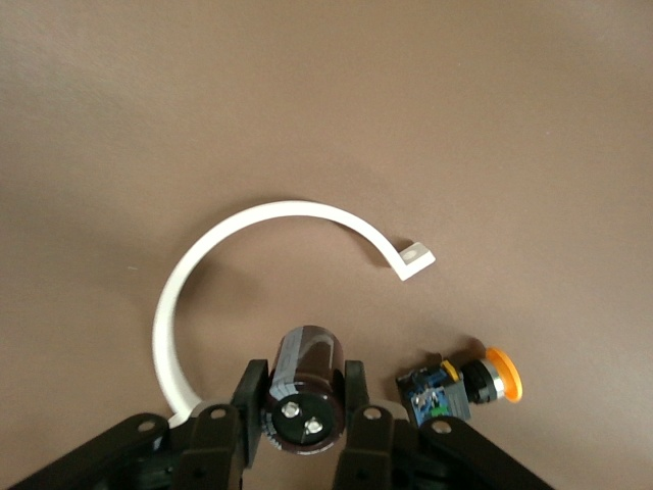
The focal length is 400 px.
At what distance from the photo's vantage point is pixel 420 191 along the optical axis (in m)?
0.261

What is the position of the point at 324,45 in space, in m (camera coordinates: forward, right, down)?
(0.235, -0.003, -0.122)

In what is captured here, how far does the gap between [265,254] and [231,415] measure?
0.452 feet

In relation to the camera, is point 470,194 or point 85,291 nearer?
point 85,291

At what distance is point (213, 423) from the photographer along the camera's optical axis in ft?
0.372

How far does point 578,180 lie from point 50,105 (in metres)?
0.338

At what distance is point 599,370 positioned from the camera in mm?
313

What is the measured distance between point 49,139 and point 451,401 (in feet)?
0.929

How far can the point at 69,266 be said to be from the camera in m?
0.224

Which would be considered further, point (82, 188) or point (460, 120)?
point (460, 120)

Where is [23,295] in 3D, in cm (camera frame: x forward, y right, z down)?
(22.1, -17.3, 2.6)

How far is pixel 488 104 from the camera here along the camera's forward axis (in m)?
0.261

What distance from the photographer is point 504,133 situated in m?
0.266

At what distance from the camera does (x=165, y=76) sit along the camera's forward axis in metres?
0.219

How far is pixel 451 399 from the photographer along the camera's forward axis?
255mm

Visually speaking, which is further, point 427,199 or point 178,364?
point 427,199

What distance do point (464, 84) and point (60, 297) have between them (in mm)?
279
